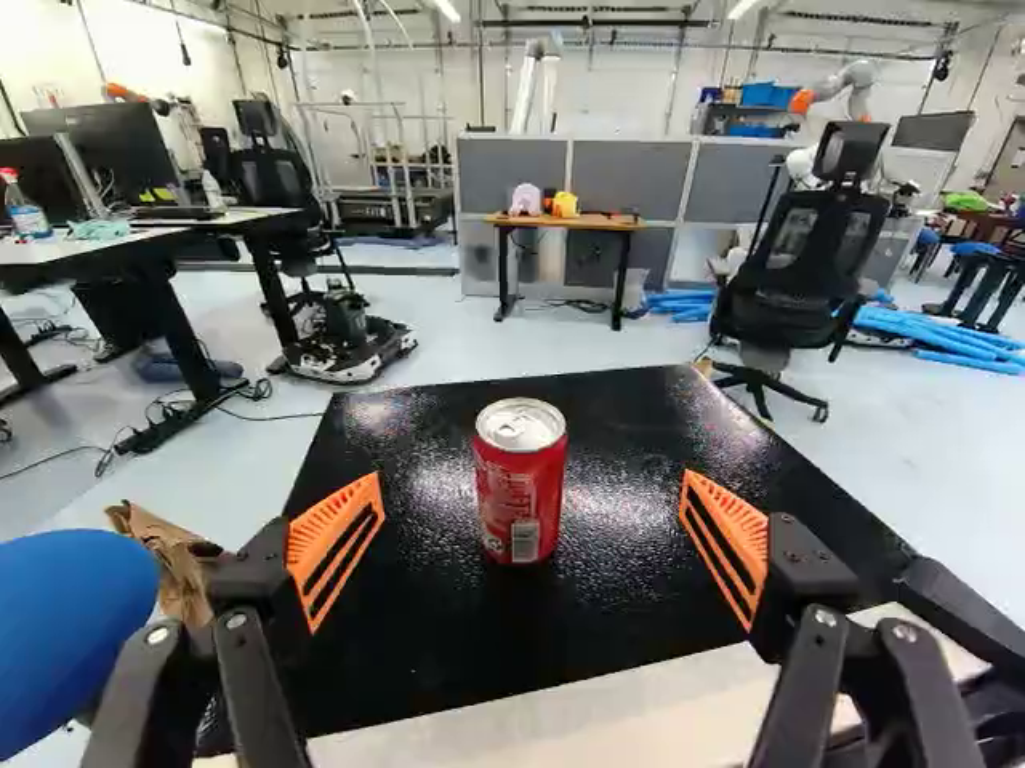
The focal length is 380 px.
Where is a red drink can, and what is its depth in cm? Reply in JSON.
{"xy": [519, 480], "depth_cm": 22.0}
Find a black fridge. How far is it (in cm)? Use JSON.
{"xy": [433, 616], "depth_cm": 23.7}
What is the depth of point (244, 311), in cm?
294.2
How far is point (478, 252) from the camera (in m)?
3.170
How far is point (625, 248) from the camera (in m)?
2.550
